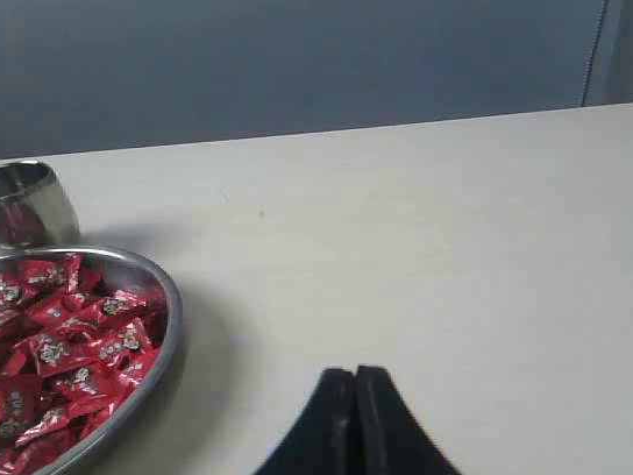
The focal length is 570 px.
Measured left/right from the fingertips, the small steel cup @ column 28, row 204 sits 24.1 cm to the left.
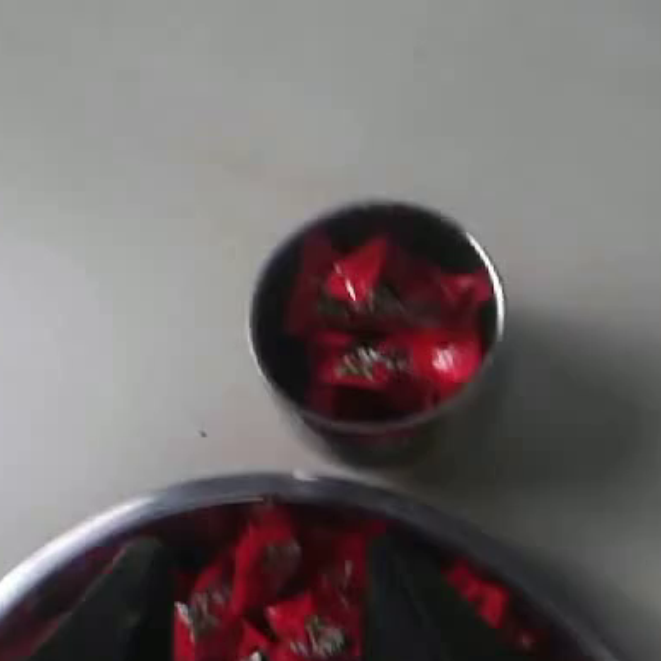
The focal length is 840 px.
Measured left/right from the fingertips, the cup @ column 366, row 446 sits 2.7 cm to the right.
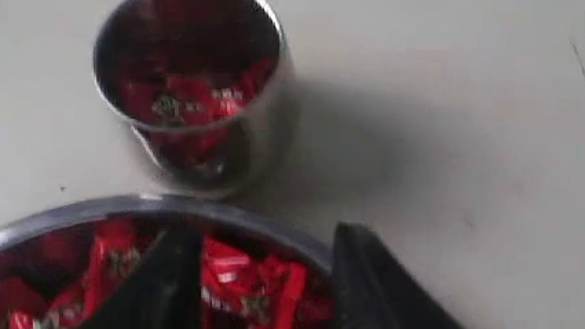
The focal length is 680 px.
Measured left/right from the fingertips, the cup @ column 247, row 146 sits 0.6 cm to the left.
